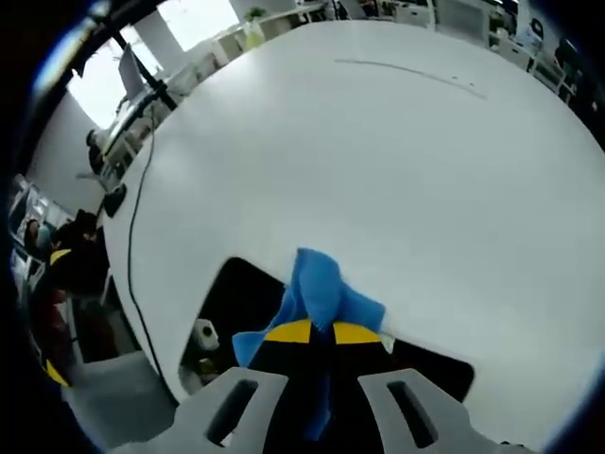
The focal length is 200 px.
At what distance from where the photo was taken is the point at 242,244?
0.17 m

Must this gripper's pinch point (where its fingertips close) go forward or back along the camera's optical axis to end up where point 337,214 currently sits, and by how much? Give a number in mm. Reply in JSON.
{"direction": "forward", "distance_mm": 32}

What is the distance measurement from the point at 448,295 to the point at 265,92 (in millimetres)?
375

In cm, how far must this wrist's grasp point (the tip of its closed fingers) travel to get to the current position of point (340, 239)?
5.5

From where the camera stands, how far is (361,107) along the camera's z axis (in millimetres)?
204

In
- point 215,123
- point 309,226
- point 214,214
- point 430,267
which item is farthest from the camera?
point 215,123

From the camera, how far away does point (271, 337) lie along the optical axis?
84 mm

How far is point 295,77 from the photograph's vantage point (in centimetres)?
27.6

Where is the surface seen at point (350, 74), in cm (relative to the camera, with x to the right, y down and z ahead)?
(6.0, -25.6, 24.5)

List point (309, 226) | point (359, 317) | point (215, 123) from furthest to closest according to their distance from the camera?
point (215, 123)
point (309, 226)
point (359, 317)

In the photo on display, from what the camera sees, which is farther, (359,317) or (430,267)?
(430,267)

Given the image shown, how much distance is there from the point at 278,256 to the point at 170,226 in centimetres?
16.4

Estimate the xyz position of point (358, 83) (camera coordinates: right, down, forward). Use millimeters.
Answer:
(66, -217, 228)

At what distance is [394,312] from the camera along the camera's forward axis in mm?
122

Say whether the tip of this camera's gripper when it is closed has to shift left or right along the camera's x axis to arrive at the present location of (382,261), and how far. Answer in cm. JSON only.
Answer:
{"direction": "right", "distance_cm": 3.9}

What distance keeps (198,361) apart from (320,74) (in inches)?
16.78

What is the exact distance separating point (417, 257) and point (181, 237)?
0.782 ft

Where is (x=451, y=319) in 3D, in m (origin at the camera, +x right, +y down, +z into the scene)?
(0.099, 0.063, 0.108)

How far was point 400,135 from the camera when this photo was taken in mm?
175

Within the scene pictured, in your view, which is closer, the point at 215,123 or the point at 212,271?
the point at 212,271

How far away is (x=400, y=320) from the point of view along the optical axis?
119mm

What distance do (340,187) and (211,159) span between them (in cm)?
18.5

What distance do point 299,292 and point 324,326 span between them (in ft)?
0.10

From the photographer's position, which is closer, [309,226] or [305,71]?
[309,226]

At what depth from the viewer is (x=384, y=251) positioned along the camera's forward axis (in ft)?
0.46

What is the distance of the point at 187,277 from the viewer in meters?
0.17

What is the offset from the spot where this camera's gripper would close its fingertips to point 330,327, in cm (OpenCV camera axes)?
(-0.2, -0.2, -2.6)
